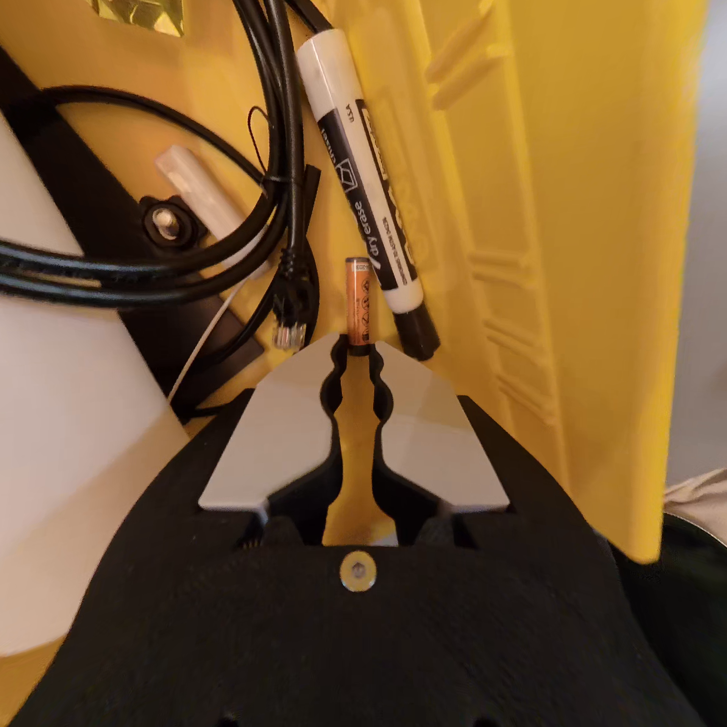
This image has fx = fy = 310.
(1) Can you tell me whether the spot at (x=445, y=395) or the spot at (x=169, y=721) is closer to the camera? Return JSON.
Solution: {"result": "spot at (x=169, y=721)"}
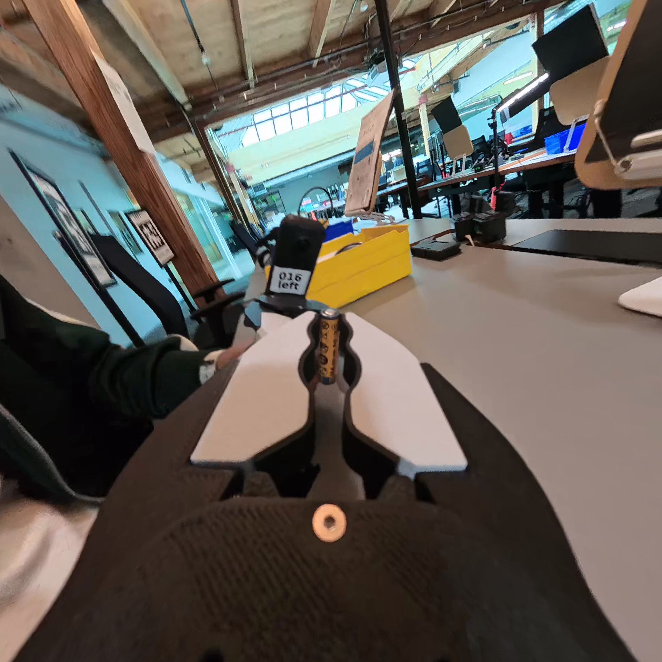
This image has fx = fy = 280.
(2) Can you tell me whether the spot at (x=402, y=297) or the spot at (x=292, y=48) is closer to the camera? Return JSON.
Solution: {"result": "spot at (x=402, y=297)"}
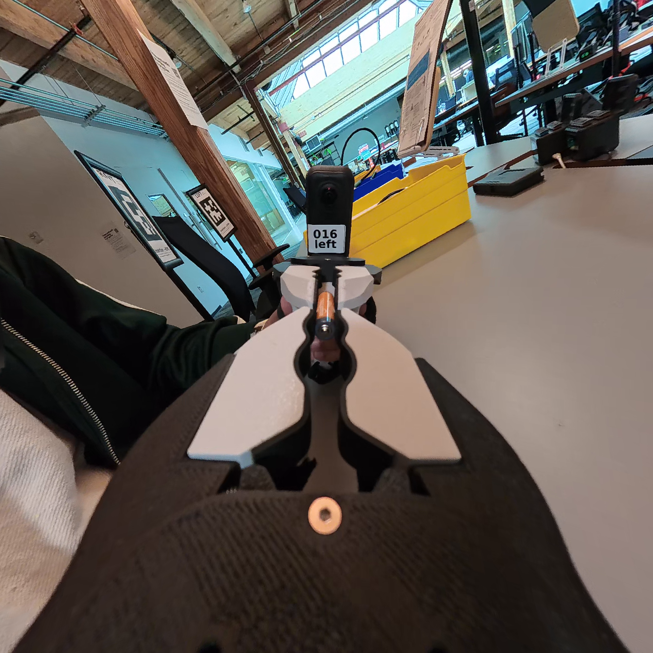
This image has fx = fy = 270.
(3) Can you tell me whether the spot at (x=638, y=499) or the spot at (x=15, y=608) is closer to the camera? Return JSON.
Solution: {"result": "spot at (x=638, y=499)"}
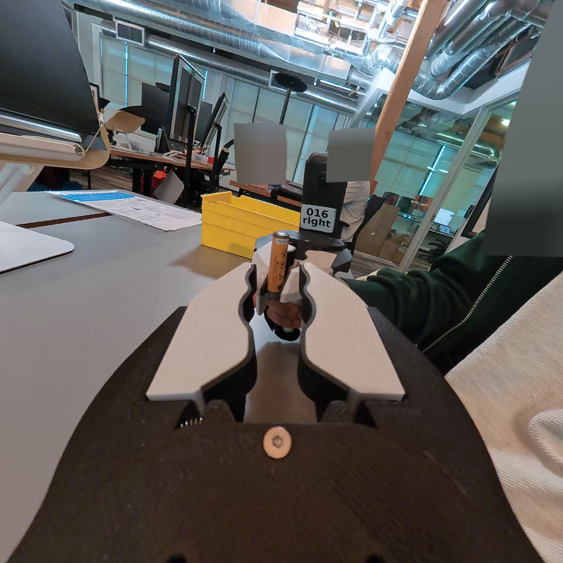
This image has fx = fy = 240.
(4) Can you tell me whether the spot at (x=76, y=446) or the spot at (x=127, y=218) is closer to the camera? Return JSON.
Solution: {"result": "spot at (x=76, y=446)"}
